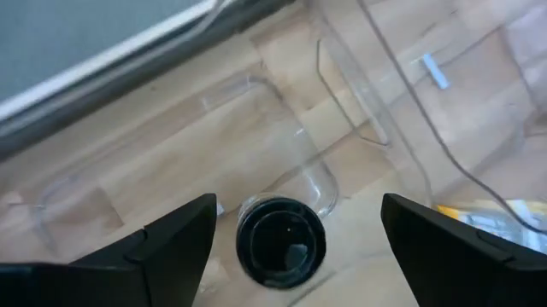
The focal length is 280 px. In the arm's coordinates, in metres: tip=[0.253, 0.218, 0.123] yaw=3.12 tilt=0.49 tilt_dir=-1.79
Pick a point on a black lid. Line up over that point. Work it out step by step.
Black lid: at (279, 244)
Where the gripper would land: (291, 202)
Error right in the picture ~ -0.006 m
Error up in the picture ~ -0.020 m
Picture right, in the arm's axes = (cos(yaw), sin(yaw)) = (cos(3.12), sin(3.12)) = (-1.000, 0.022)
Picture up, in the arm's axes = (-sin(yaw), cos(yaw)) = (-0.022, -1.000)
Move = error right * picture right + error up * picture up = -0.006 * (-1.000, 0.022) + (-0.020) * (-0.022, -1.000) = (0.006, 0.020) m
Target = tip + move = (0.253, 0.218) + (0.006, 0.020) = (0.259, 0.238) m
Length of the move = sqrt(0.006**2 + 0.020**2) = 0.021 m
Lined up already (within 0.02 m)? 0.021 >= 0.02, so no
